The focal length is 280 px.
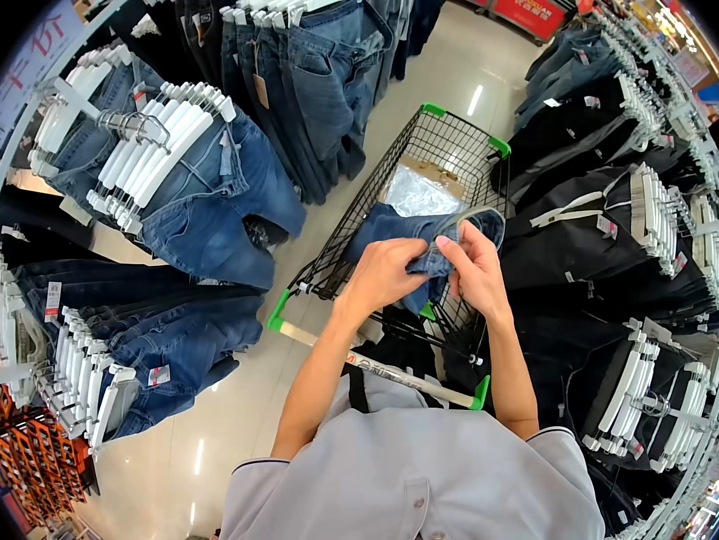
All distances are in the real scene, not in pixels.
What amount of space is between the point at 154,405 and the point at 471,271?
815mm

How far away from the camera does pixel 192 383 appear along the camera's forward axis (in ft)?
2.14

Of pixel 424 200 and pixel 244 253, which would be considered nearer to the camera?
pixel 244 253

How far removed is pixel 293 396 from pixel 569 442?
1.324 feet

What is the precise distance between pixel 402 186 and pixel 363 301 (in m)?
0.82

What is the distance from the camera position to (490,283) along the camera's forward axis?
304 millimetres

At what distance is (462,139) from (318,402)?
99.4 cm

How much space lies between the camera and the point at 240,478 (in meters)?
0.24

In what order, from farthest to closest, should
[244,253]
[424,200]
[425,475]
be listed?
[424,200] → [244,253] → [425,475]

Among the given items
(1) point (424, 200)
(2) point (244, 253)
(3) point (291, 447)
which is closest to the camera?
(3) point (291, 447)

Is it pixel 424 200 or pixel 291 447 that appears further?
pixel 424 200

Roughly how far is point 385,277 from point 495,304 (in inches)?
5.65

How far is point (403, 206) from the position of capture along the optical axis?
107.8 cm

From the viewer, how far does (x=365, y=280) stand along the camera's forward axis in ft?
1.19

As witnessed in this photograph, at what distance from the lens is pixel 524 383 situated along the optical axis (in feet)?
1.11

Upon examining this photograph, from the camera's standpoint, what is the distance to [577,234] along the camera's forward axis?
2.183ft

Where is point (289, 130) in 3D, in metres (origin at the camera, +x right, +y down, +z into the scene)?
(-0.256, -0.512, 0.890)

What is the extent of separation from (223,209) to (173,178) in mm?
234

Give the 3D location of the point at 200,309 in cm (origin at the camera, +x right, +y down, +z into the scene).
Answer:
(-46.4, 10.7, 70.1)

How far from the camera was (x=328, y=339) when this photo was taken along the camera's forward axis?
0.37 meters

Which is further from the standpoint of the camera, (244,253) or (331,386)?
(244,253)

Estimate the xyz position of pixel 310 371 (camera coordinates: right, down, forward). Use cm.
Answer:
(-7.0, 14.3, 36.7)

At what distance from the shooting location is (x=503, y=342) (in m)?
0.33
